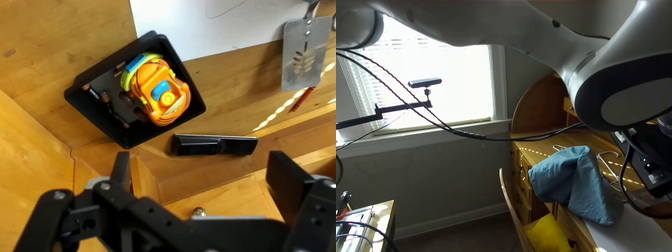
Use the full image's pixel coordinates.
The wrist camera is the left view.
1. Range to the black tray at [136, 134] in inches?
18.9
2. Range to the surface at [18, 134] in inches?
15.1
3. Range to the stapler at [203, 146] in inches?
22.1
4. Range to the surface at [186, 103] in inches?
15.8
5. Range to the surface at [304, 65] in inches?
17.6
